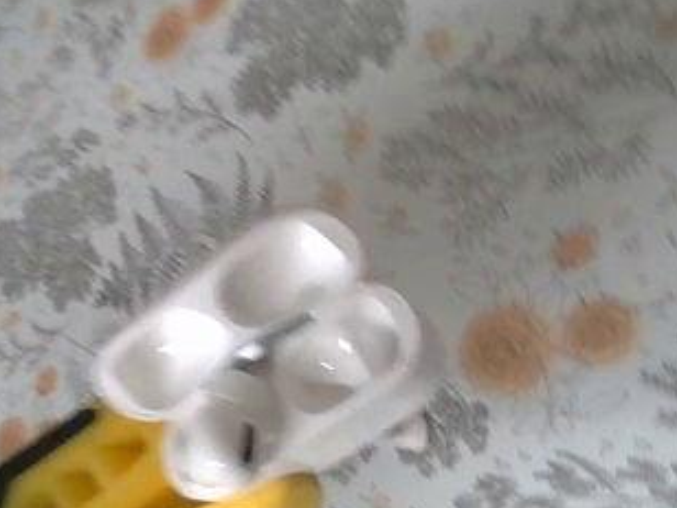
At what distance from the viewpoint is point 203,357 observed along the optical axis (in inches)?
6.67

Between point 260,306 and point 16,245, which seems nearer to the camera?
point 260,306

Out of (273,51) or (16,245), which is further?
(16,245)

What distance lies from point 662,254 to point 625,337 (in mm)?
37

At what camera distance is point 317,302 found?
16.8 centimetres

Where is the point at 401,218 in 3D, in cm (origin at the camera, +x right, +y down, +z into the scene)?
(3.0, -1.8, 44.4)

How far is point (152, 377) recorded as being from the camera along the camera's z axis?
0.558ft

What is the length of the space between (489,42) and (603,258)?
12.6 cm

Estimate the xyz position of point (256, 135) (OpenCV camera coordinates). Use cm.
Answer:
(-5.0, -7.1, 51.3)

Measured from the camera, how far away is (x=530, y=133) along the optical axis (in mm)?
418

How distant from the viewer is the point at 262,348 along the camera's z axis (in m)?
0.17

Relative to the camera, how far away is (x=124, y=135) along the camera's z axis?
58.3 centimetres

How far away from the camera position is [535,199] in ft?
1.34

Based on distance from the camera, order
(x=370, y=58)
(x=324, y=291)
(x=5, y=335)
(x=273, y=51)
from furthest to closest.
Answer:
(x=5, y=335) → (x=273, y=51) → (x=370, y=58) → (x=324, y=291)

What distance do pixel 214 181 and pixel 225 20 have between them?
0.11 metres

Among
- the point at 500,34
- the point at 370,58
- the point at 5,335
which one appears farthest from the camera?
the point at 5,335

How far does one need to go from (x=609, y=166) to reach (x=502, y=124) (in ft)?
0.19

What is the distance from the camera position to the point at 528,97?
423 mm

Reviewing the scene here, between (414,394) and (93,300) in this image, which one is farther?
(93,300)

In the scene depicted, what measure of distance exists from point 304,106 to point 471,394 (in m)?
0.19

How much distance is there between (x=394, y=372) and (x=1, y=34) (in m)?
0.66

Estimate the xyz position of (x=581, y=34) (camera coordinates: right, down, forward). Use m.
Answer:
(0.109, -0.101, 0.415)

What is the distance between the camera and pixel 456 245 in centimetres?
42.4
